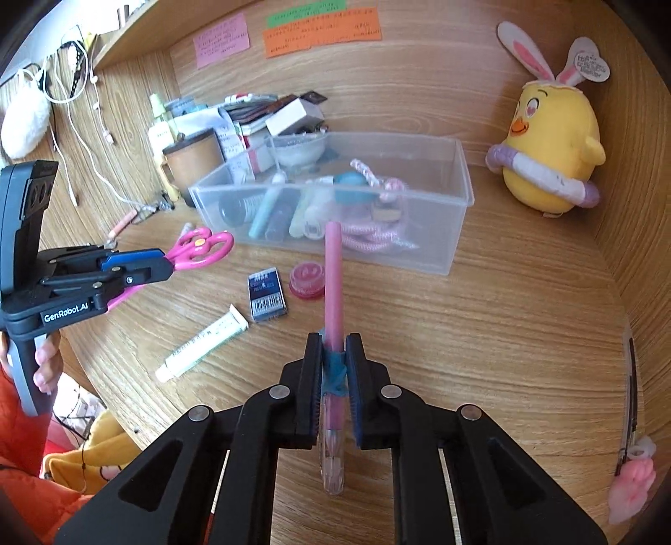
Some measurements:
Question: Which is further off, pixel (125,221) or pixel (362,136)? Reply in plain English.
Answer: Ranking pixel (125,221) and pixel (362,136) by depth, the farther comes out as pixel (125,221).

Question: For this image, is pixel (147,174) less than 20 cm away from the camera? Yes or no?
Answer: no

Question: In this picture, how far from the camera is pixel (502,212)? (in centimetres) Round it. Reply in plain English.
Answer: From the viewpoint of this photo, pixel (502,212) is 25 cm away.

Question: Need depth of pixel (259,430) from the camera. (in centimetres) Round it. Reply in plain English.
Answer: In camera coordinates, pixel (259,430) has a depth of 6 cm.

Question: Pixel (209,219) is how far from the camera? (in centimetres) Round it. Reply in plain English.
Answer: Looking through the camera, pixel (209,219) is about 26 cm away.

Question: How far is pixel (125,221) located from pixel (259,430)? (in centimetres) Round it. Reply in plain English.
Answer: Pixel (125,221) and pixel (259,430) are 54 cm apart.

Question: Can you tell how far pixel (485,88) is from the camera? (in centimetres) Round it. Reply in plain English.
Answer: Relative to the camera, pixel (485,88) sits at a depth of 25 cm.

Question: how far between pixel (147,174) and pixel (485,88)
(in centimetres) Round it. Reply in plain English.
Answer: Measured in 3D, the distance from pixel (147,174) to pixel (485,88) is 65 cm.

